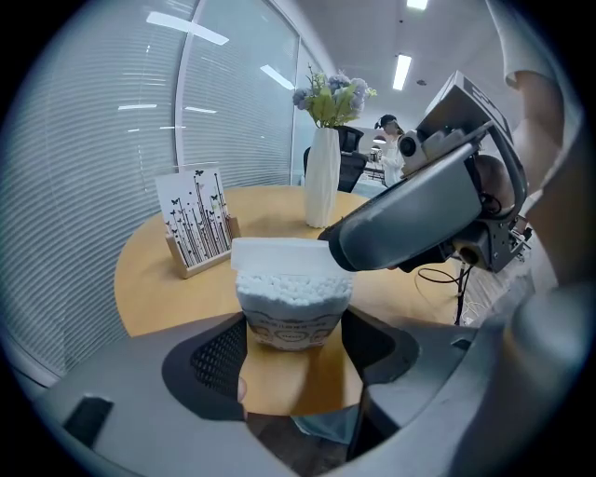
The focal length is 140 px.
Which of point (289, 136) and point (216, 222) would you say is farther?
point (289, 136)

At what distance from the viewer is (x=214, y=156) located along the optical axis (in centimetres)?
64.8

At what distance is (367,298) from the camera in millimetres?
152

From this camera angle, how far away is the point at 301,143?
1509 mm

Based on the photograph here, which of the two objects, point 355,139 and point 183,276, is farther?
point 355,139

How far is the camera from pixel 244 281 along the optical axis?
0.067 meters

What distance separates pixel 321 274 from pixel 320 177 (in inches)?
9.37

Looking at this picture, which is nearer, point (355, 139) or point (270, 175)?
point (355, 139)

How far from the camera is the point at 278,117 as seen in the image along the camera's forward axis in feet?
3.296

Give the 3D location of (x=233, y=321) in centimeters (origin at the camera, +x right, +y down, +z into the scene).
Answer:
(-3.5, 4.6, 6.6)

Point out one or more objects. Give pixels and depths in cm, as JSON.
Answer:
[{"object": "cotton swab container", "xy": [291, 298], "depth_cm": 6.2}]

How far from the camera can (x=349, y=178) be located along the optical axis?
1.040 m

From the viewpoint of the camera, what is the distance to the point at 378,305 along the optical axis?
5.64 inches

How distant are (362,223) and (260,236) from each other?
9.62 inches

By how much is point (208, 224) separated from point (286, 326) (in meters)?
0.179

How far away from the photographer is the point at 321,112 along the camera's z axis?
20.2cm

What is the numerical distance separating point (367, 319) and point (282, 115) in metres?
1.522

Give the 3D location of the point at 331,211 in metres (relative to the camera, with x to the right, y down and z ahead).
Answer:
(0.079, -0.062, 0.313)
